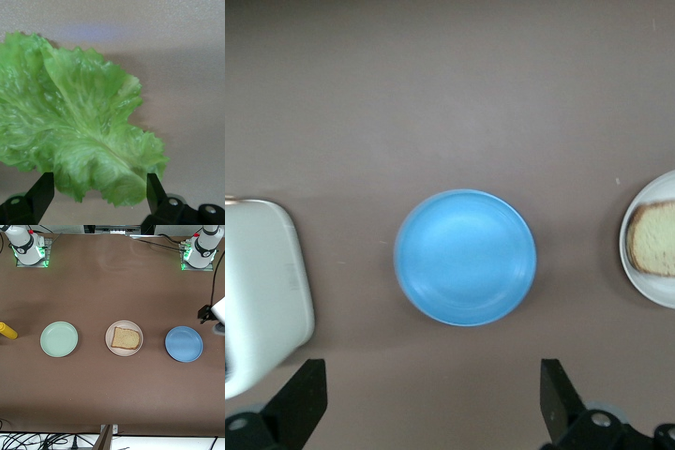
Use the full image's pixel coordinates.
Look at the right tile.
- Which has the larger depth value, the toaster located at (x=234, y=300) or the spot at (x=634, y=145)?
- the spot at (x=634, y=145)
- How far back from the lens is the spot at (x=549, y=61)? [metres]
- 0.498 metres
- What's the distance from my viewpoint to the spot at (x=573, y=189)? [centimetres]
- 51.9 centimetres
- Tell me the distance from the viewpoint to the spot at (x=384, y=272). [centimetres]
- 55.3 centimetres
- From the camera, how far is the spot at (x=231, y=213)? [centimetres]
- 44.3 centimetres
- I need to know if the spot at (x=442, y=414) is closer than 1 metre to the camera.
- yes
